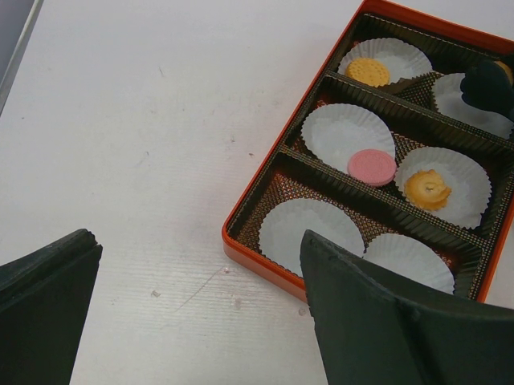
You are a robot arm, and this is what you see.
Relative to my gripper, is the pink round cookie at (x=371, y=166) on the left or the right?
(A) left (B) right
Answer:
B
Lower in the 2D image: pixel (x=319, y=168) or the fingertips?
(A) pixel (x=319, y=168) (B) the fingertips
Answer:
B
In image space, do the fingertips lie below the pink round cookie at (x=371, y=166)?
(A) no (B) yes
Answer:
B
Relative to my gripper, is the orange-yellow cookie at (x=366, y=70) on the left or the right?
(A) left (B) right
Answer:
B
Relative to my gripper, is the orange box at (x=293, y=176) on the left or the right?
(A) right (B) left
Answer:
A
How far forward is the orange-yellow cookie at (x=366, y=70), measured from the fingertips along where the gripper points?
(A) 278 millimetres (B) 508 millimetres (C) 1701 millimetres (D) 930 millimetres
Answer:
A
